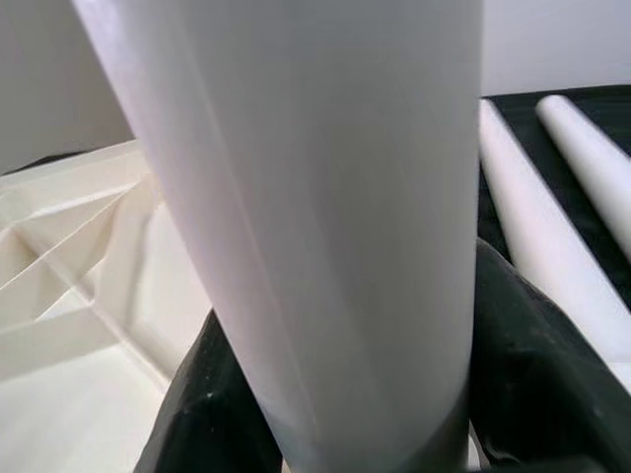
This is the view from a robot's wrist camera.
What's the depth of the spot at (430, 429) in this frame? 0.058m
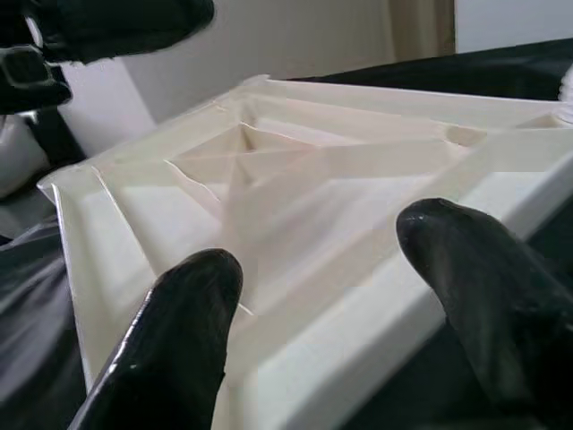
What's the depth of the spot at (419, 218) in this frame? 0.094m
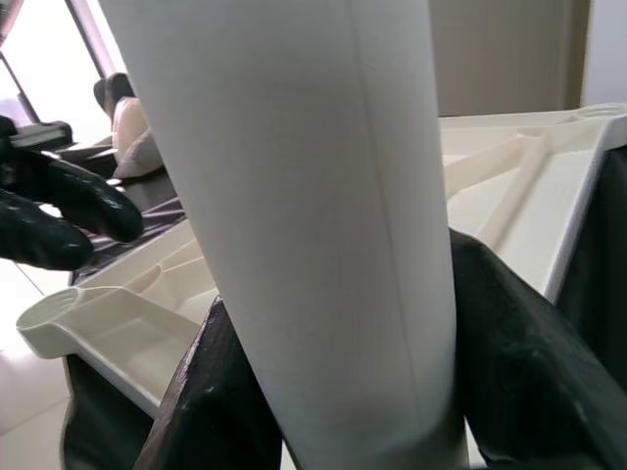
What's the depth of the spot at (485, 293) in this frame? 0.062m
